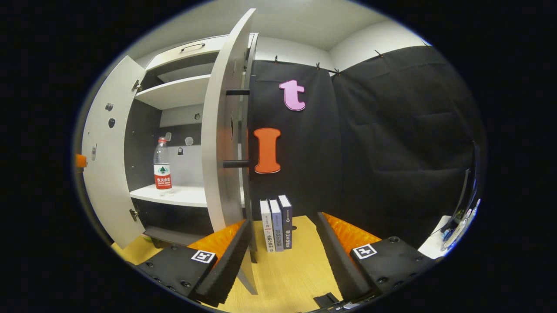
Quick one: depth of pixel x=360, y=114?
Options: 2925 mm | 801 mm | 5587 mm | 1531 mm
801 mm

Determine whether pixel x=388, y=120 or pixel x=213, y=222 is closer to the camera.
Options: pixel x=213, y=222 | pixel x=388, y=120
pixel x=213, y=222

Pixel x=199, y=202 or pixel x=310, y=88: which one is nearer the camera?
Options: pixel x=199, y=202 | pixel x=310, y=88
pixel x=199, y=202

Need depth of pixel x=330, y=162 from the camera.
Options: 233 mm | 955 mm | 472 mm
955 mm

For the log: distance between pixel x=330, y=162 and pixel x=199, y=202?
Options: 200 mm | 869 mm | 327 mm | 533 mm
869 mm

